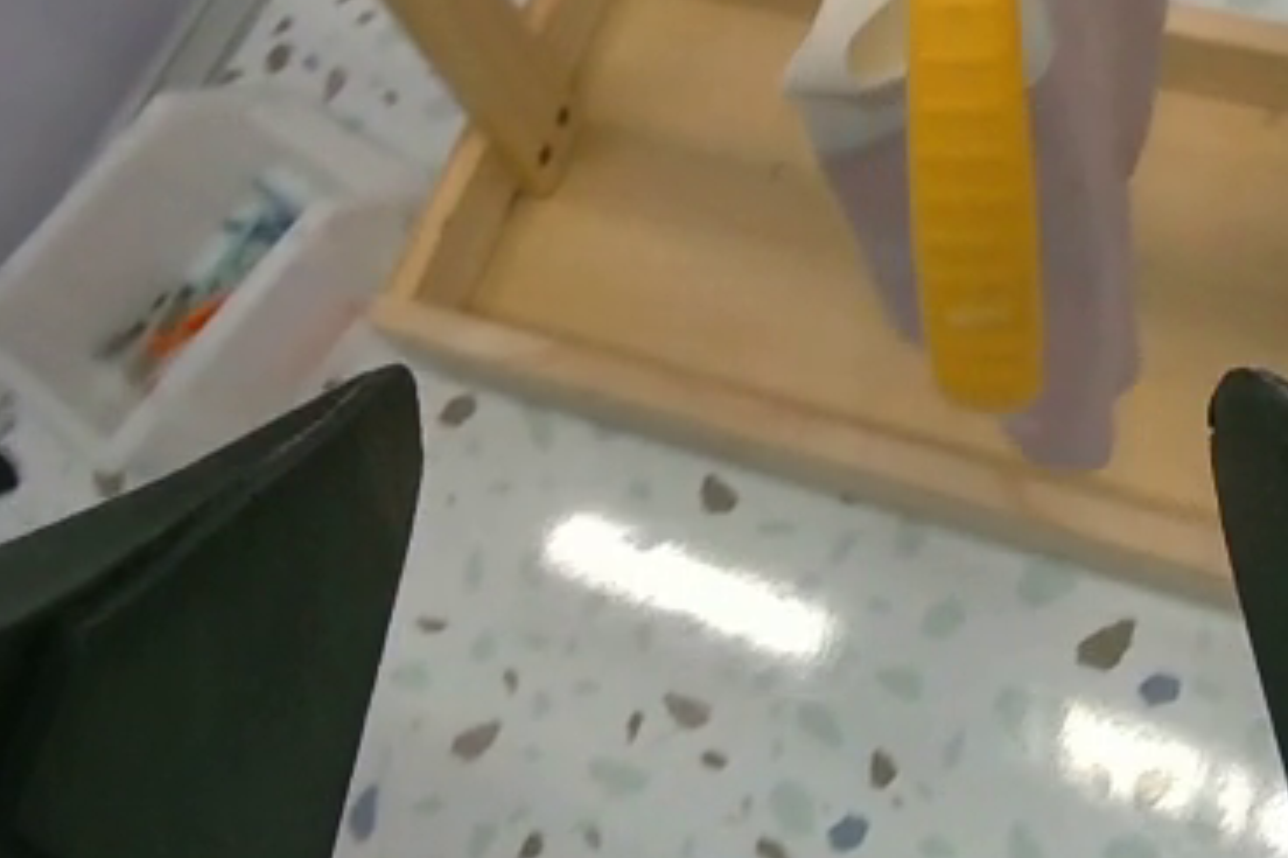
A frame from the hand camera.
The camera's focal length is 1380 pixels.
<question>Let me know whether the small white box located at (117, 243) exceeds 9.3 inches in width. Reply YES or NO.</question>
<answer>NO.</answer>
